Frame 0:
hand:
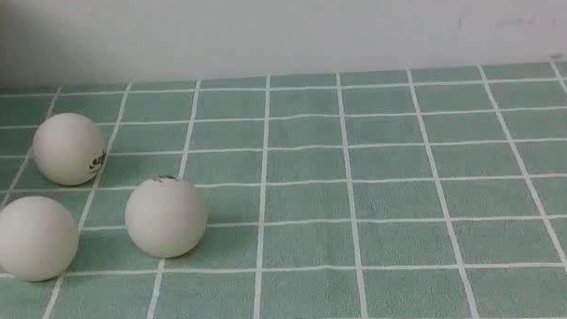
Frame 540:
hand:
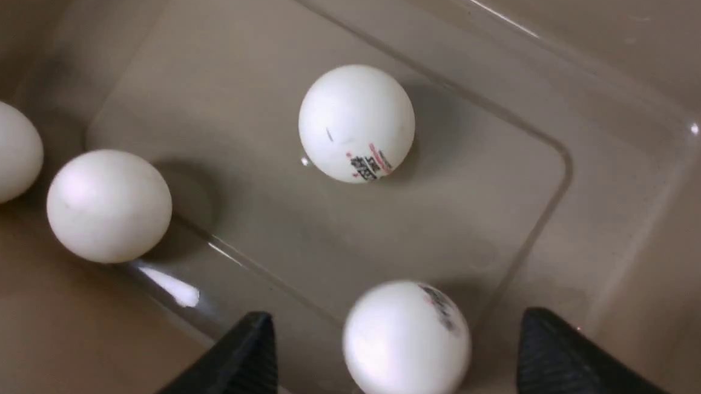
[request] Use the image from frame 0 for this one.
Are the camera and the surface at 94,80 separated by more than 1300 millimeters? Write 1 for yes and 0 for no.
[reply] 0
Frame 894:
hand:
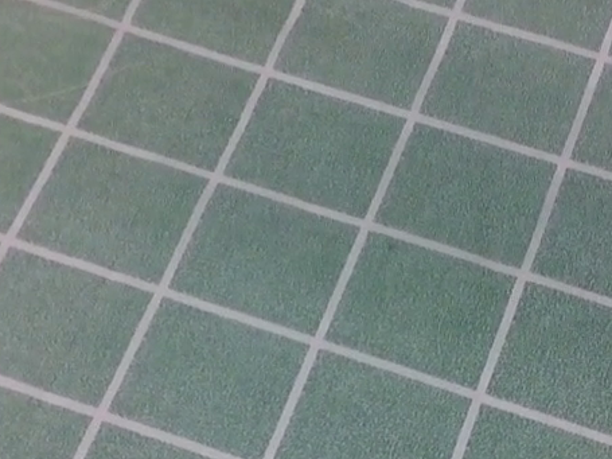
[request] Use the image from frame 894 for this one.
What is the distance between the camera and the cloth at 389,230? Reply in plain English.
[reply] 359 millimeters.
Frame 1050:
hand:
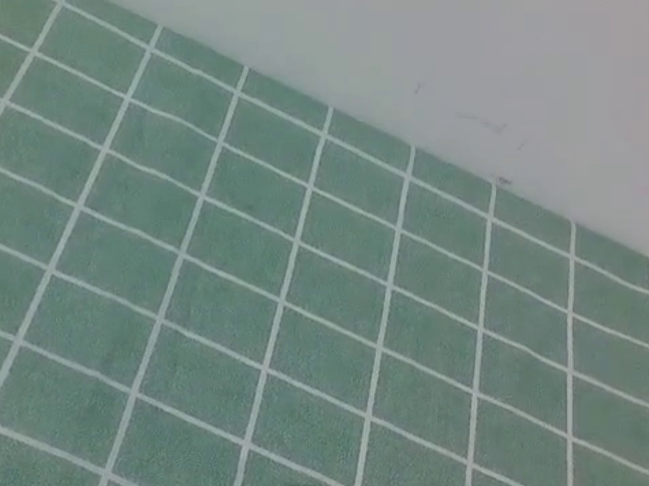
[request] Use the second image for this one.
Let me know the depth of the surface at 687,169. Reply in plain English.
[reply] 183 millimeters from the camera.
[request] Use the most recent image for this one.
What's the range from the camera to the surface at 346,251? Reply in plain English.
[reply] 574 millimeters, roughly.
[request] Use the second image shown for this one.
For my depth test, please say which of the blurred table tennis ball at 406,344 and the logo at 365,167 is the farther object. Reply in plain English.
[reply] The logo is farther.
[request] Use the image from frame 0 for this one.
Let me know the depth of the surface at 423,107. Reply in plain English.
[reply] 545 millimeters.
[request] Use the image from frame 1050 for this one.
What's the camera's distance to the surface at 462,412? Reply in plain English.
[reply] 541 millimeters from the camera.
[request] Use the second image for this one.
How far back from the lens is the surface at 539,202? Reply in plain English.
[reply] 192 millimeters.
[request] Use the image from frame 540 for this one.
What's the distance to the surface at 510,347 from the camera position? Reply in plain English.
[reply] 187 millimeters or so.
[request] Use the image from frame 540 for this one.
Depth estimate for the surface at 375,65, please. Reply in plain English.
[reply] Around 209 millimeters.
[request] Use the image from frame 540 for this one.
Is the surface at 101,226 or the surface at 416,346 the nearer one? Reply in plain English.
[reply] It's the surface at 416,346.
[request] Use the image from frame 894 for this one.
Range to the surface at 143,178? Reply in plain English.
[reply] Approximately 375 millimeters.
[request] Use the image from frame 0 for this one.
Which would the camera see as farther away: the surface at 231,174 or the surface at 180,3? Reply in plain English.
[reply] Looks like the surface at 180,3.
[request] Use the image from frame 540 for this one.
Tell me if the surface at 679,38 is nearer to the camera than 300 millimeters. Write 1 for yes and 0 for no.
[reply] 1
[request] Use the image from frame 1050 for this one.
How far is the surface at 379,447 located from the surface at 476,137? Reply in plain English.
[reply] The distance is about 200 millimeters.
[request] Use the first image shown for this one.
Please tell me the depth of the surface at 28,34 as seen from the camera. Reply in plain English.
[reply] The surface at 28,34 sits about 578 millimeters away.
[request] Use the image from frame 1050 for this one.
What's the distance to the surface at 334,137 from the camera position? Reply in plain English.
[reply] Looks like 625 millimeters.
